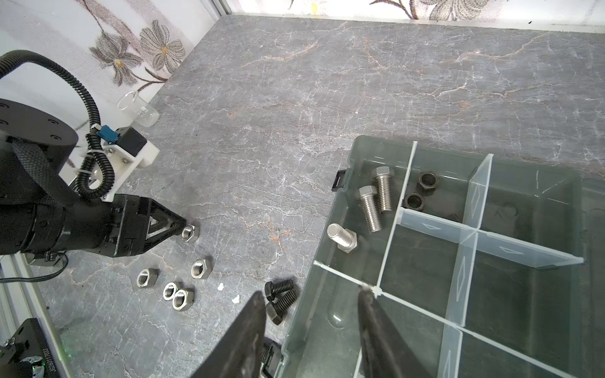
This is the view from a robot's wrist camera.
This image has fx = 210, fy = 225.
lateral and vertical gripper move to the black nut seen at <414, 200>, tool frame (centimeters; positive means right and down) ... (12.5, 4.0)
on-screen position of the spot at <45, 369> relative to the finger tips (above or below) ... below
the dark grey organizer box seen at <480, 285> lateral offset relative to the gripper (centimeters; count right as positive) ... 16.6
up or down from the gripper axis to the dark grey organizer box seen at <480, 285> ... down
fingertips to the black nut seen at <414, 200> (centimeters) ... 20.2
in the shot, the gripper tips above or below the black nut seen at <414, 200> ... below
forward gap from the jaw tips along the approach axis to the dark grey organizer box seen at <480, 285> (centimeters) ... 8.2
